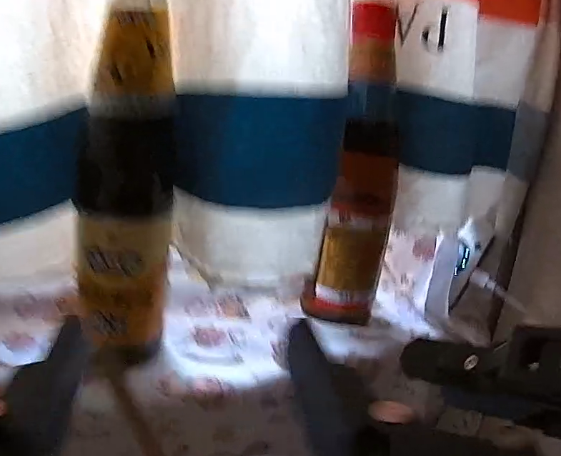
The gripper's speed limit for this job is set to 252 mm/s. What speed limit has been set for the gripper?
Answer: The gripper's speed limit is 252 mm/s.
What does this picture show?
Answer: It shows bottles standing on a floral-patterned surface in front of a striped curtain, with dark gripper parts in the foreground.
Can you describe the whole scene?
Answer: Labelled bottles stand on a pale cloth with a floral print, backed by a white curtain with a broad blue band. A small white device with a lit display sits to the right with a cable attached. Dark gripper fingers reach in from the bottom, and the view is somewhat blurry.
Guess how far the point at (156, 448) is from the lens. Tell me briefly.
Answer: Close to 23.9 cm.
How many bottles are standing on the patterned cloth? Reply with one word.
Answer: Two
